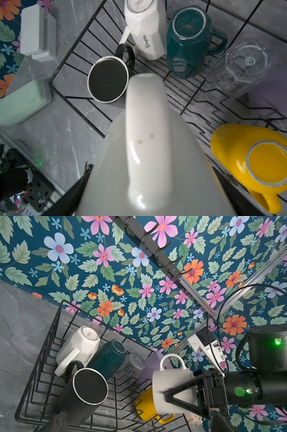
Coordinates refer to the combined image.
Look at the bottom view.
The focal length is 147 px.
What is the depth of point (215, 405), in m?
0.246
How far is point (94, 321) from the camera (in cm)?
71.6
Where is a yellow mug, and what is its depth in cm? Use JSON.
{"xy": [146, 405], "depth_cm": 45.9}
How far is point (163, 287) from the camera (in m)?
0.719
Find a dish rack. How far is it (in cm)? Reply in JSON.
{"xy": [43, 351], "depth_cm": 28.1}
